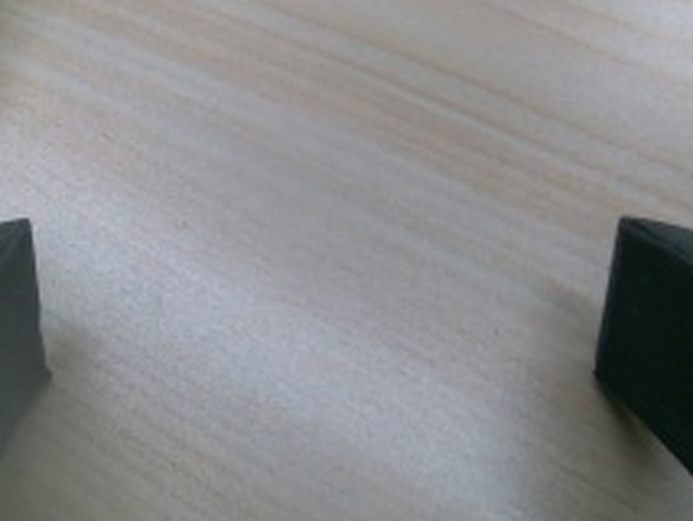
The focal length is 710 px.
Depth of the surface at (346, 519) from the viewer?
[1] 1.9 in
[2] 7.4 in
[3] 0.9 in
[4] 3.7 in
[4] 3.7 in
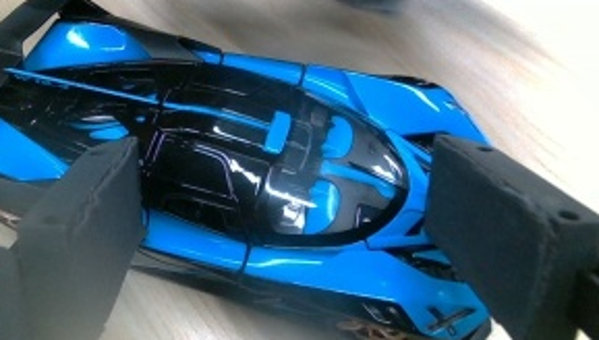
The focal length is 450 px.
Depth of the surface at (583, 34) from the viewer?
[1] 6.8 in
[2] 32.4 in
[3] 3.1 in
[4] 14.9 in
[1] 6.8 in
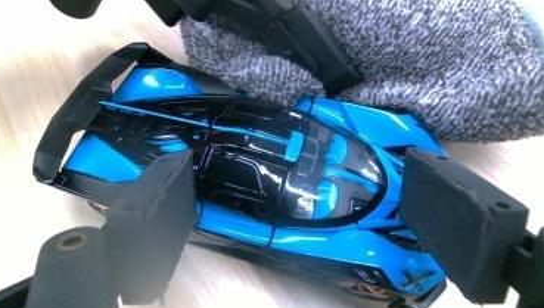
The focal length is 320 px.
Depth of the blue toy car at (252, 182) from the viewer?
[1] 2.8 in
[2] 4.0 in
[2] 4.0 in
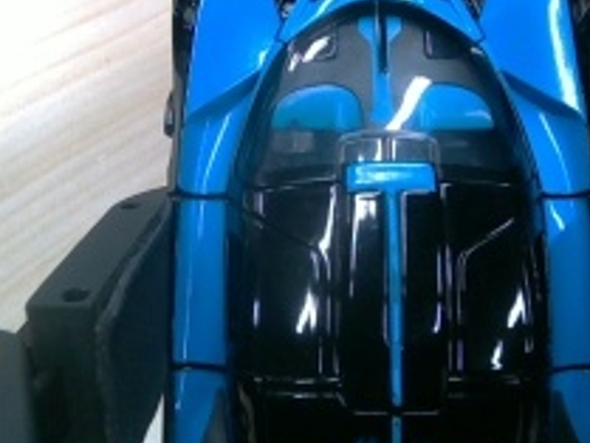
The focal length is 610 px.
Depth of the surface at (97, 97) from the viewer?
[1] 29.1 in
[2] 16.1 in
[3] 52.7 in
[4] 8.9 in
[4] 8.9 in
